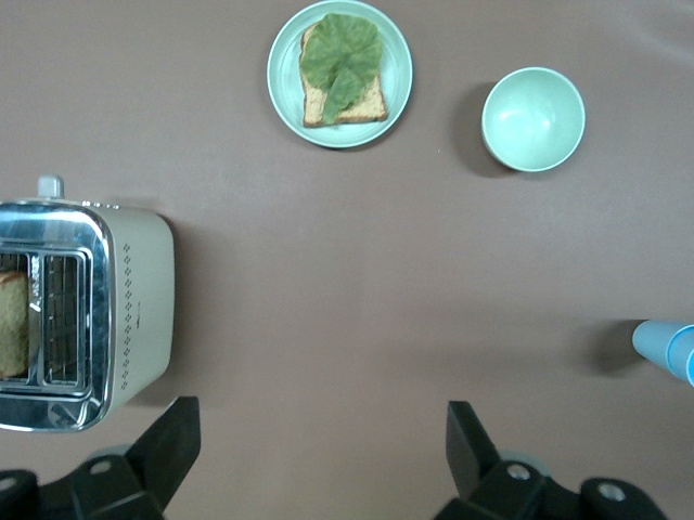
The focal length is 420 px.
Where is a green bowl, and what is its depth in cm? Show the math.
Location: (531, 120)
Endpoints: (533, 67), (533, 171)
Span in pixels = 171 - 67 = 104 px
Physical span ≈ 13.6 cm
Depth = focal length * physical span / span in pixels = 420 * 13.6 / 104 = 54.9 cm
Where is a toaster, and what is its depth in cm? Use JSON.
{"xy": [86, 314], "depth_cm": 44.3}
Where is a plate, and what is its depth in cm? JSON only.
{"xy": [399, 74], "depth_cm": 58.5}
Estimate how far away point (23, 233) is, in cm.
43.4
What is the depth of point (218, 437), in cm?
63.4
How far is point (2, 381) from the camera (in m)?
0.44
